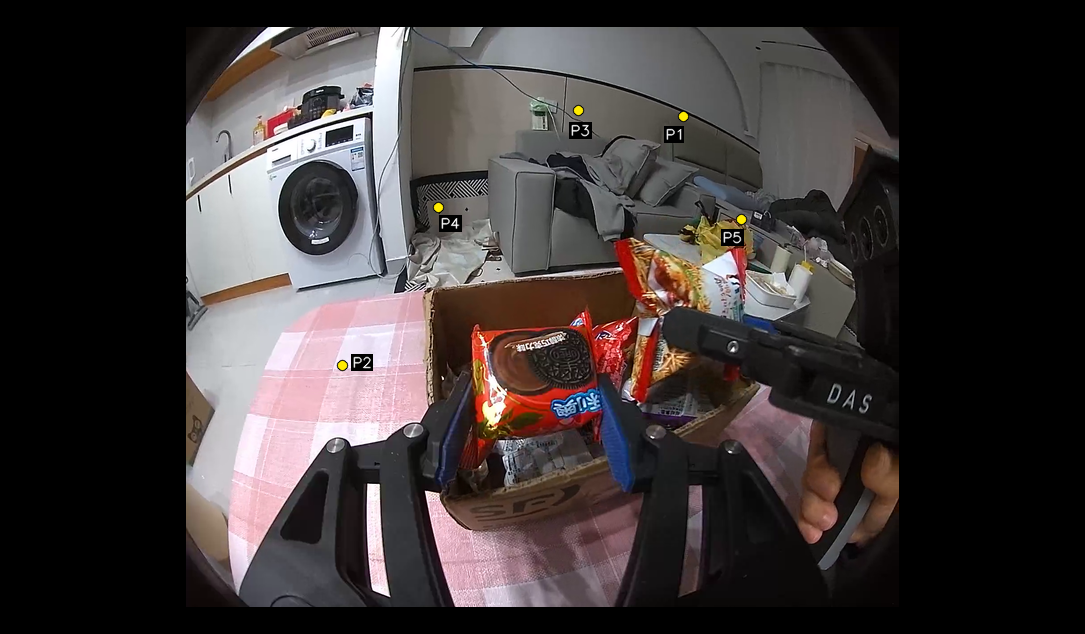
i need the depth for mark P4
about 8.1 feet

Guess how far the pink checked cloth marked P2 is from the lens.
about 1.1 feet

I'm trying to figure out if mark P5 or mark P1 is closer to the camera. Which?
mark P5

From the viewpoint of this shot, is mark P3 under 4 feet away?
no

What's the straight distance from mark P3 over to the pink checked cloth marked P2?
about 10.0 feet

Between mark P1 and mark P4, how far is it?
about 10.9 feet

